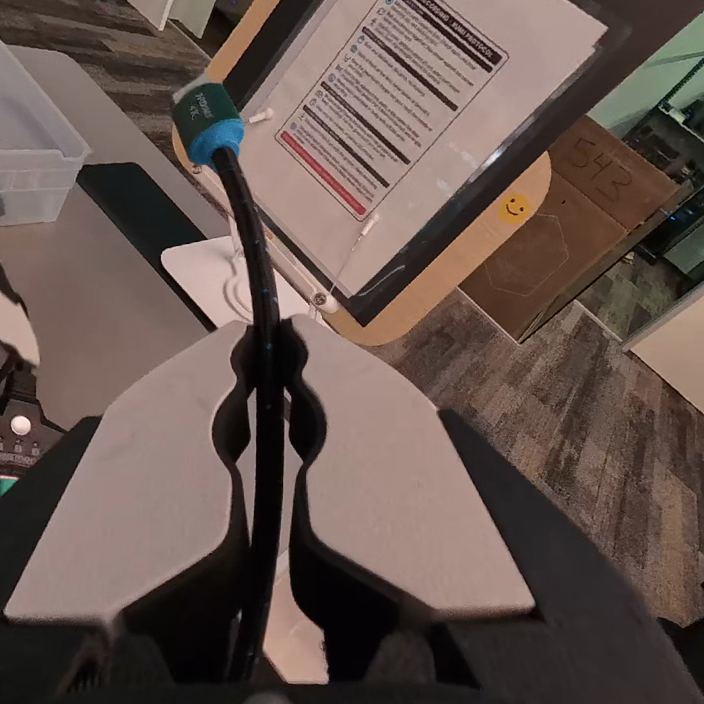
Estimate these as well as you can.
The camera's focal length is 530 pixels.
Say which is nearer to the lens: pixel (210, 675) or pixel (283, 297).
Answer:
Pixel (210, 675).
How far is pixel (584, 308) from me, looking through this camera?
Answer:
4039 millimeters.
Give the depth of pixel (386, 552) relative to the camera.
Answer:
72 millimeters.
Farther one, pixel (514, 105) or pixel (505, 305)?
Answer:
Pixel (505, 305).
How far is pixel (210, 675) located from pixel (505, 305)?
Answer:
2762 millimeters.
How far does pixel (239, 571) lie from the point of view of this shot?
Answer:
76 millimeters.
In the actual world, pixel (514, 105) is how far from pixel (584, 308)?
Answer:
3864 millimeters.
